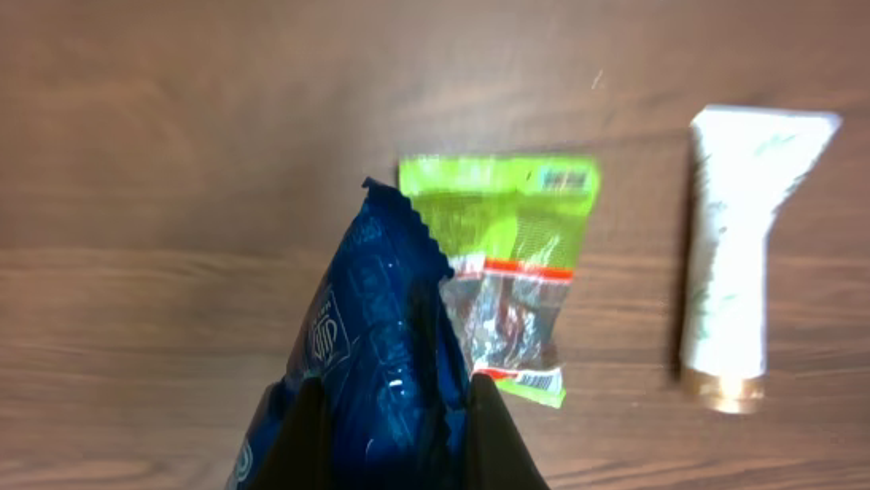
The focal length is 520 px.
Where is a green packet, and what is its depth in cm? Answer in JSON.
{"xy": [503, 206], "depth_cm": 35.5}
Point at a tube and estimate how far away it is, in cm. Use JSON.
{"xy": [761, 145], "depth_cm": 35.9}
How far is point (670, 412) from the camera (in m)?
0.405
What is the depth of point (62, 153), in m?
0.368
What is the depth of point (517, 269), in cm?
35.3
